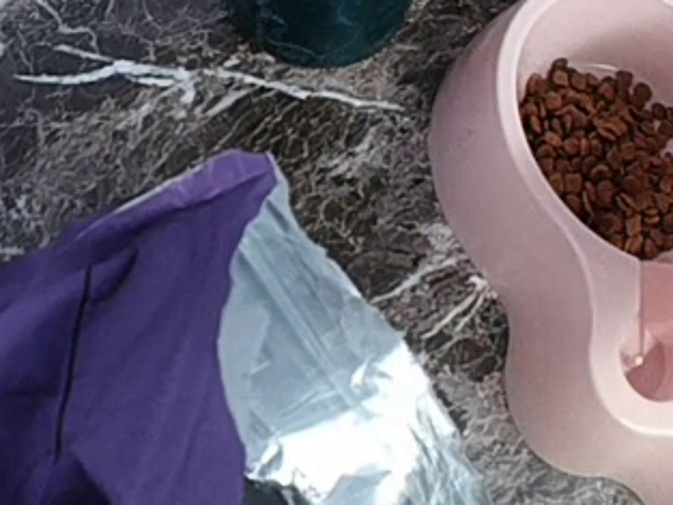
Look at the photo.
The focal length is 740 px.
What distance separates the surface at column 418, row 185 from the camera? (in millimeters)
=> 308mm
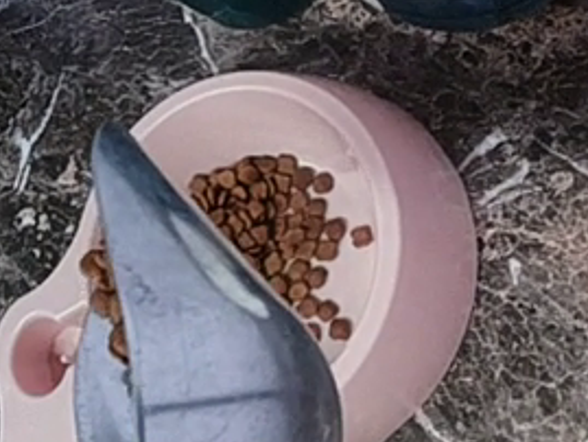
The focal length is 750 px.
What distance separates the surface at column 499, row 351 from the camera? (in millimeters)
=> 265mm
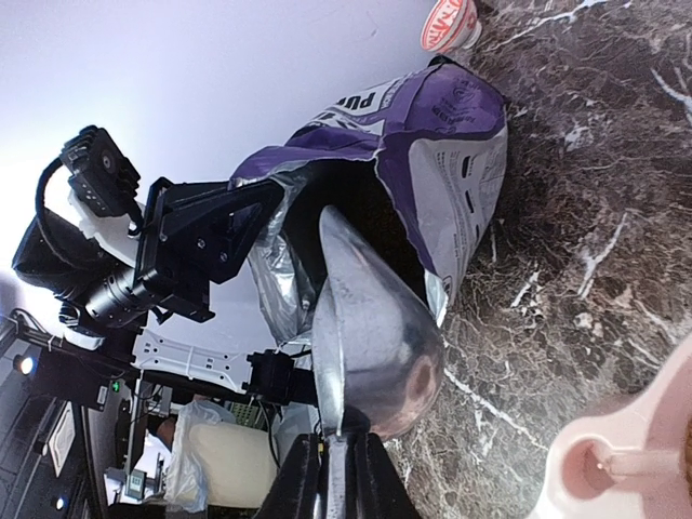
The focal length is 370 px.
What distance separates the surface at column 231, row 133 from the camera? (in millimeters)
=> 638mm
